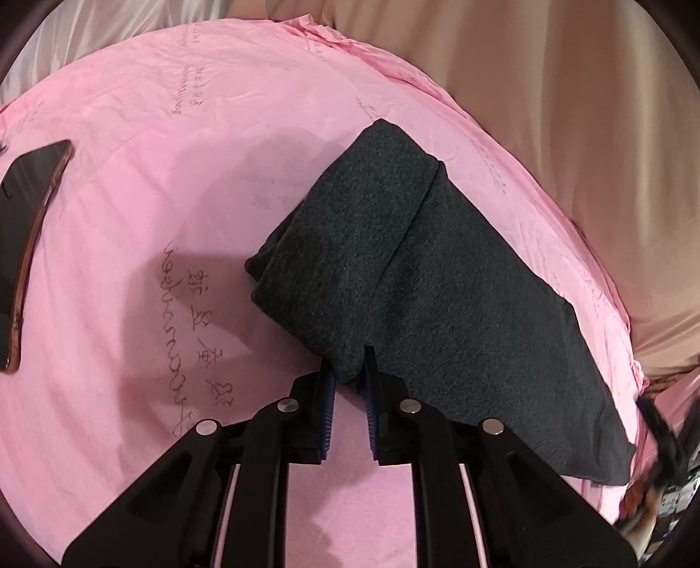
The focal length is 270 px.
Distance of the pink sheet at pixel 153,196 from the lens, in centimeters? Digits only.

12.2

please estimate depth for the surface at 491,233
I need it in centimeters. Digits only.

19.6

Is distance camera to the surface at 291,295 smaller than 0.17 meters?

Yes.

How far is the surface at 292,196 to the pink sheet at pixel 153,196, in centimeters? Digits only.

8.9

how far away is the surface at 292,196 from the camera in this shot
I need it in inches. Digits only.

6.5

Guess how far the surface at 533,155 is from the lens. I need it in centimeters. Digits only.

36.3

